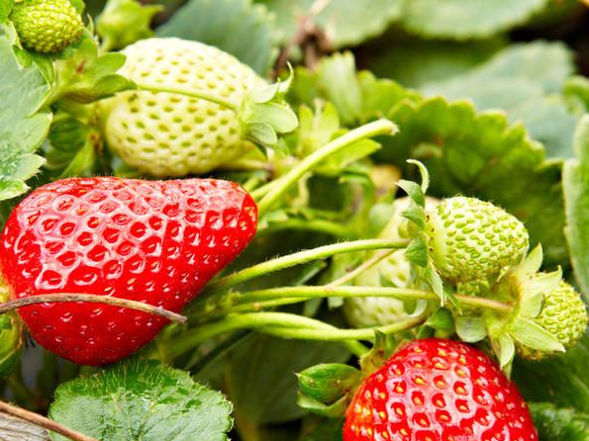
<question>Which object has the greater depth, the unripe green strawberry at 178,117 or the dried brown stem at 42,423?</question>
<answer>the unripe green strawberry</answer>
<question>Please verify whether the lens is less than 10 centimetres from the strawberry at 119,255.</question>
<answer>no</answer>
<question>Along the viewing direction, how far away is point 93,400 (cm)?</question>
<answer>23.3 centimetres</answer>
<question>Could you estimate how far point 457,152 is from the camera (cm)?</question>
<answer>29.5 centimetres</answer>
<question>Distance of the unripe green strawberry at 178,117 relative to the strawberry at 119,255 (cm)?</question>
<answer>4.0 centimetres</answer>
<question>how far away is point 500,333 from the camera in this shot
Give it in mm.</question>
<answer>240 millimetres</answer>
